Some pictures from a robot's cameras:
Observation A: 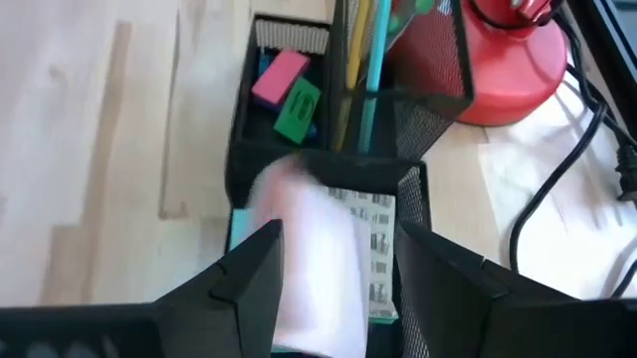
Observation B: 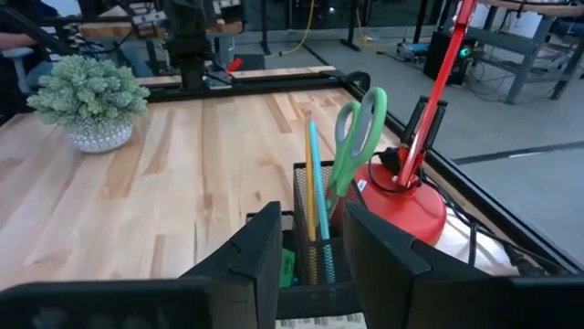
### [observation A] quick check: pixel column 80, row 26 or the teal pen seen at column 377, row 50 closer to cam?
the teal pen seen at column 377, row 50

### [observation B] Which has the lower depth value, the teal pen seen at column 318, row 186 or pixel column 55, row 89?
the teal pen seen at column 318, row 186

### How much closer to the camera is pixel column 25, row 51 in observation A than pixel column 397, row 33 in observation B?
4573 mm

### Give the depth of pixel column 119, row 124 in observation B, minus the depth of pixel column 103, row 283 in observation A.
294 mm

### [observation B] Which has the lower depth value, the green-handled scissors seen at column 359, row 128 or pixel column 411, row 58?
the green-handled scissors seen at column 359, row 128

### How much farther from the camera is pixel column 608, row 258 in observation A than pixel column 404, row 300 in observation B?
159 mm

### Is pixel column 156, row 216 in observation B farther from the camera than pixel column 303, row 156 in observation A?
yes

